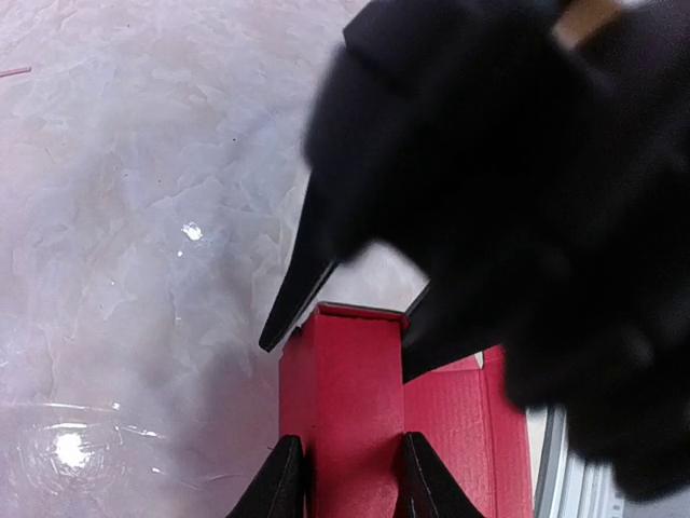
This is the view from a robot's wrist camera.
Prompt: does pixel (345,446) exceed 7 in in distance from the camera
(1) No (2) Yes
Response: (1) No

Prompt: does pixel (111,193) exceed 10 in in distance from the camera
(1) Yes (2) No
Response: (2) No

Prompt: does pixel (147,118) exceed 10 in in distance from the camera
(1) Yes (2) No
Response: (2) No

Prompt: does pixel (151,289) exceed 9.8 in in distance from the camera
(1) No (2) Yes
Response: (1) No

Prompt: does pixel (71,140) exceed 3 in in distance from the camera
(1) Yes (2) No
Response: (1) Yes

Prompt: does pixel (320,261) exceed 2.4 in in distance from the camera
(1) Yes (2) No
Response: (1) Yes

